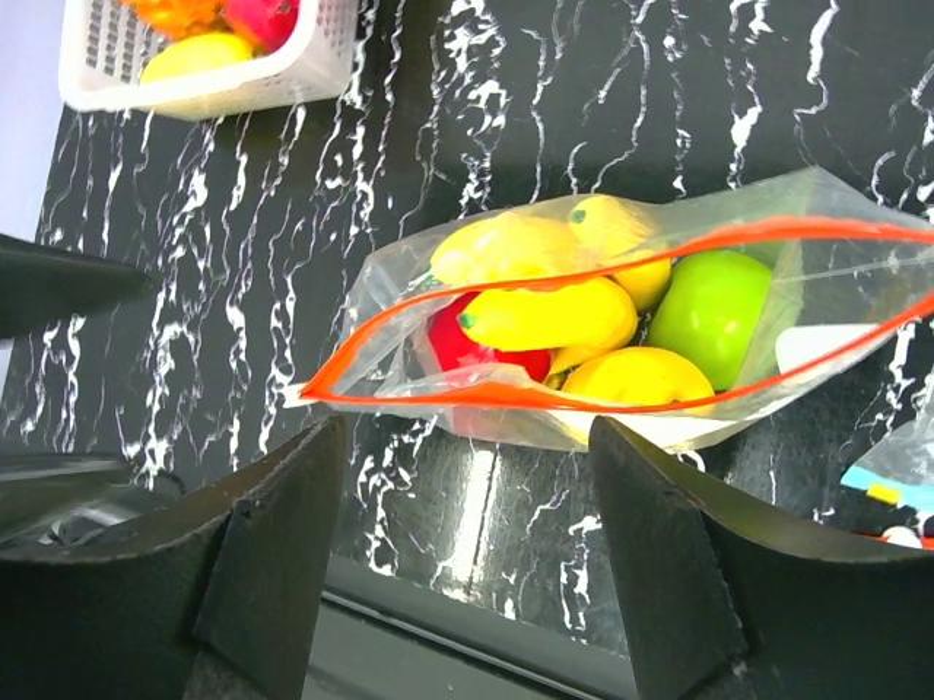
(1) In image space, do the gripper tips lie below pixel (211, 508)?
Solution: No.
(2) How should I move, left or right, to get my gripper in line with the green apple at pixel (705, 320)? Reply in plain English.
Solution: For the green apple at pixel (705, 320), it's right.
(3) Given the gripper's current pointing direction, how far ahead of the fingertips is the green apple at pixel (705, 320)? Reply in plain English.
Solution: About 11.9 centimeters along the axis.
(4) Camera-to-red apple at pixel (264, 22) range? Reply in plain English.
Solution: It's 43.5 centimeters away.
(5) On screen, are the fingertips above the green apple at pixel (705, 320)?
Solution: No.
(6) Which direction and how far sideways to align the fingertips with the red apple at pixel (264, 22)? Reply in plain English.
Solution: 15.7 centimeters left, more or less.
